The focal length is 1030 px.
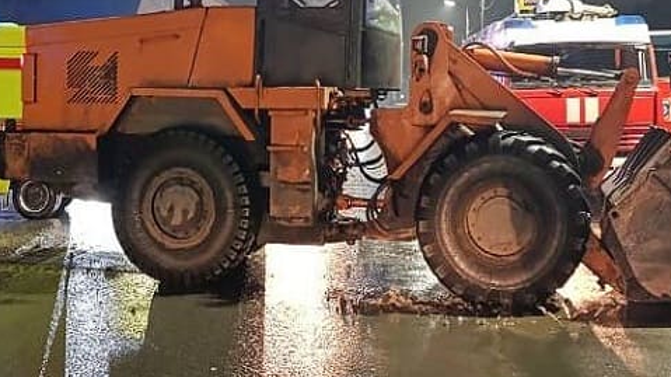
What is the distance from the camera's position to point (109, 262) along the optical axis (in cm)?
1012

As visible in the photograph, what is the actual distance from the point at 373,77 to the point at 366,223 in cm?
123

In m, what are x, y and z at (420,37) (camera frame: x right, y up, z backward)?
(0.69, 1.23, -8.39)

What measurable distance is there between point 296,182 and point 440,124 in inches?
49.0

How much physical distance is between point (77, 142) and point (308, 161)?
2193 millimetres

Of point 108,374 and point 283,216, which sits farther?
point 283,216

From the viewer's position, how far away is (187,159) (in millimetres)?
8602

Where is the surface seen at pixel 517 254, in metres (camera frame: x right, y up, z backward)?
(1.38, -0.50, -8.11)

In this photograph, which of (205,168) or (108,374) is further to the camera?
(205,168)

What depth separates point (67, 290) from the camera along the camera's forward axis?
8.67 m

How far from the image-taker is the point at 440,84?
834cm

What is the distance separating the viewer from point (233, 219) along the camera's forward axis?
28.1ft

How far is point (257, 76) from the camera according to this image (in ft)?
27.8

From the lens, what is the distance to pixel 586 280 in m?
9.58

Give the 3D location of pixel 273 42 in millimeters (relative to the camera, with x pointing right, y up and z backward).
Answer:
(-512, 1211, -8472)

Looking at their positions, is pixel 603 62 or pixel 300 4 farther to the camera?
pixel 603 62

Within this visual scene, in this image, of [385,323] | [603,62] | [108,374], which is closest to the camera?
[108,374]

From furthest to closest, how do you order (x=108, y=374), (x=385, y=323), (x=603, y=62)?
(x=603, y=62), (x=385, y=323), (x=108, y=374)

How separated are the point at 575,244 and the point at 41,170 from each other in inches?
182

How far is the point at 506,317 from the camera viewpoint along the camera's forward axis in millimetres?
8034

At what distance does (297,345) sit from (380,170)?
2.53m

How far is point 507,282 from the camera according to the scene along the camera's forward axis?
8.13m

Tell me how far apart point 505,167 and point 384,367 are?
88.9 inches
